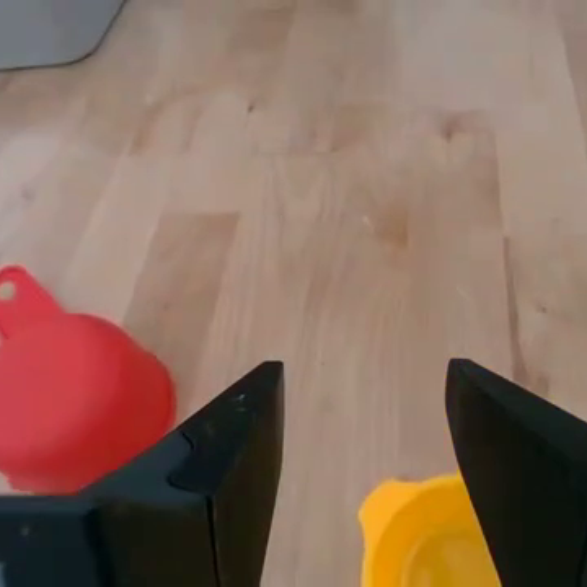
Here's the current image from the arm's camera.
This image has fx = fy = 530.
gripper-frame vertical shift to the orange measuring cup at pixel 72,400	down: 4.7 centimetres
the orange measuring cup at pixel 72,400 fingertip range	13.4 centimetres
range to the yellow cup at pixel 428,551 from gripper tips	9.9 centimetres
